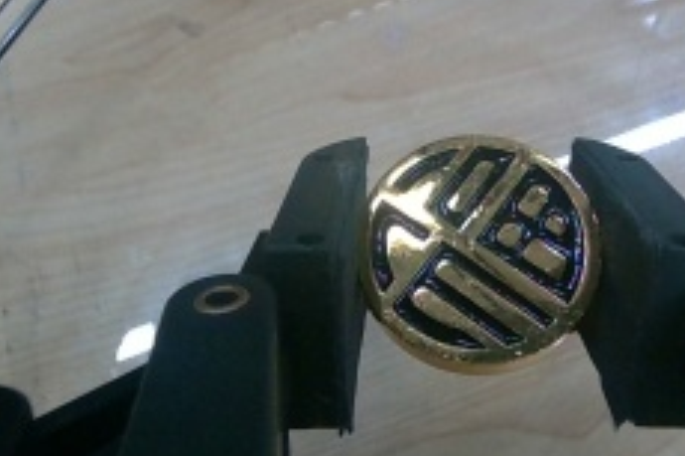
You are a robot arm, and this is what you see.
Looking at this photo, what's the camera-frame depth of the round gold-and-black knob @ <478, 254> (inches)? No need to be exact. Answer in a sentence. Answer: The estimated depth of the round gold-and-black knob @ <478, 254> from the camera is 4 in.
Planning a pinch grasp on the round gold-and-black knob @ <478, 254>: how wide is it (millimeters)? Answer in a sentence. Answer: The round gold-and-black knob @ <478, 254> measures 33 mm across.
